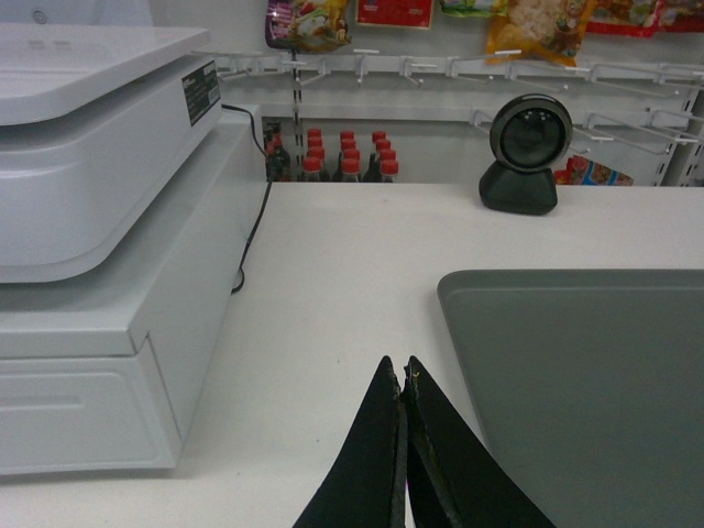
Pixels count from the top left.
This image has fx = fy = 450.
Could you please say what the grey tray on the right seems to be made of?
It seems to be made of plastic.

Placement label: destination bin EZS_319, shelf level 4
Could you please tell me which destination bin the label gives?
Bin EZS_319

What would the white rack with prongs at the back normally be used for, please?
Hanging or displaying packaged goods

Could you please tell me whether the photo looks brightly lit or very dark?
The photo looks fairly brightly lit.

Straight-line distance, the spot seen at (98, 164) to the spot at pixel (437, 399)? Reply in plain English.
My estimate is 6.8 inches.

